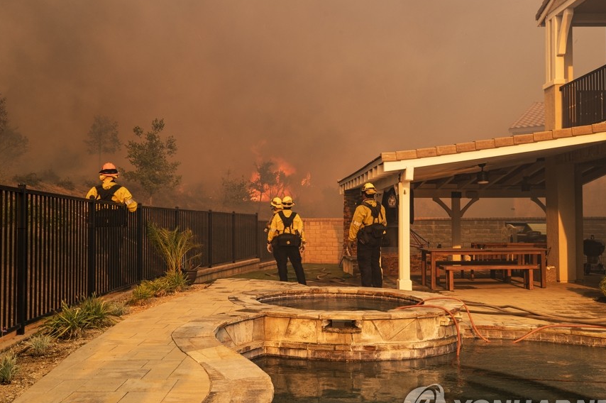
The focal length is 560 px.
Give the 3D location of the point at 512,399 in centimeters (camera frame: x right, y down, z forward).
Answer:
(198, 187, 526)

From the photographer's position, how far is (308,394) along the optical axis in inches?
217

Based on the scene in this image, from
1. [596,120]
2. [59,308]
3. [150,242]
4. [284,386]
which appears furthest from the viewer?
[596,120]

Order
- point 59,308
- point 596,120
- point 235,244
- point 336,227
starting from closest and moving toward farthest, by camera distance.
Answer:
1. point 59,308
2. point 596,120
3. point 235,244
4. point 336,227

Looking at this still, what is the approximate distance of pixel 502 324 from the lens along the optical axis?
7775 millimetres

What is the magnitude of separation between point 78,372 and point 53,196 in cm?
314

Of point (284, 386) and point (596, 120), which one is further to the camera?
point (596, 120)

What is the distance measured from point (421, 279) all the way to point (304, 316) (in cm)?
859

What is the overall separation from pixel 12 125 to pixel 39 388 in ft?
279

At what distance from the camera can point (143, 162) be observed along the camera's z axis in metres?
49.7

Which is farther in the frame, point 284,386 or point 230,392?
point 284,386

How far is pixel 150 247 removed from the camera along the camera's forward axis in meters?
11.3

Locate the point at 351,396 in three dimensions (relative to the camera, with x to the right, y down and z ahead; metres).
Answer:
(0.48, 1.91, 5.45)

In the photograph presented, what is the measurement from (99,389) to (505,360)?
15.4 feet

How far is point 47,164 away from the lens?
78.1 m

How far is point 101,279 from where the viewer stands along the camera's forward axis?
8.79 meters

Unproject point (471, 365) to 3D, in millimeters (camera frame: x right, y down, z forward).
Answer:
(1964, 1907, 6488)

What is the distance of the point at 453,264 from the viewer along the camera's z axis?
13.5 metres

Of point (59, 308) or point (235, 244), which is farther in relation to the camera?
point (235, 244)

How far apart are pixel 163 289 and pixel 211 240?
548 centimetres

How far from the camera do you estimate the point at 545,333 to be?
7.56 m

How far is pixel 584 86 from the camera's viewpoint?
13.6 metres

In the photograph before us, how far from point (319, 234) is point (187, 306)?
1480cm
